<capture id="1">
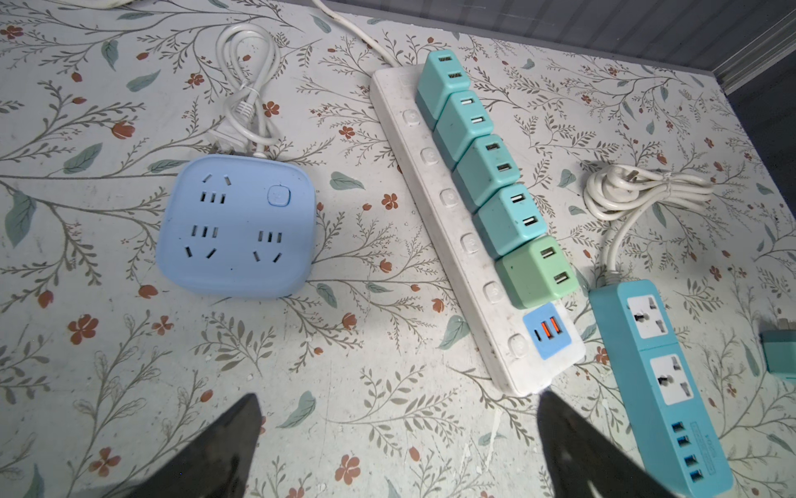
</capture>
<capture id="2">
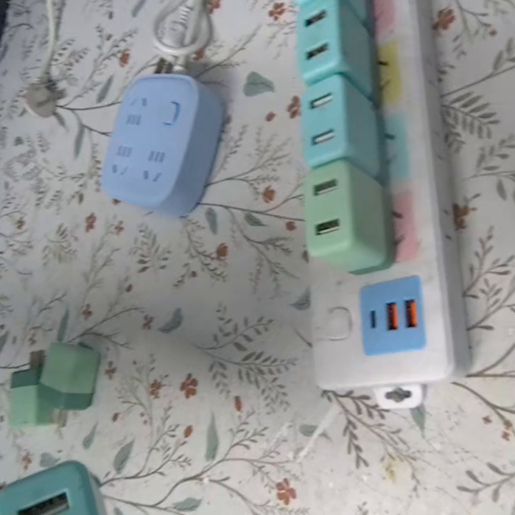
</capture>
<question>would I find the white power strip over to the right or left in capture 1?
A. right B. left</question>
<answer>A.</answer>
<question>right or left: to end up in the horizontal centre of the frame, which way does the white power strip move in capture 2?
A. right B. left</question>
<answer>B.</answer>
